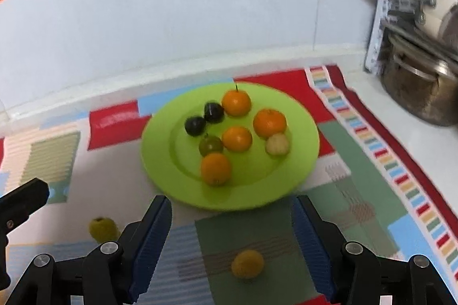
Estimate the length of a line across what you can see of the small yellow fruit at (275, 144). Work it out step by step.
Physical span ≈ 2.8 cm
Edge pixels: (265, 144), (289, 144)
Span in the image = 289 - 265 = 24 px
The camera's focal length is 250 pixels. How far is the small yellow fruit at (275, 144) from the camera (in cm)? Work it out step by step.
Depth = focal length * physical span / span in the image = 250 * 2.8 / 24 = 29.2 cm
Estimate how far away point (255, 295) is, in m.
0.177
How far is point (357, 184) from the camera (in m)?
0.255
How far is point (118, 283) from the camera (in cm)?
6.1
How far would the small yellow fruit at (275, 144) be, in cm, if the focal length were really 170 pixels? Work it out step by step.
Depth = focal length * physical span / span in the image = 170 * 2.8 / 24 = 19.8 cm
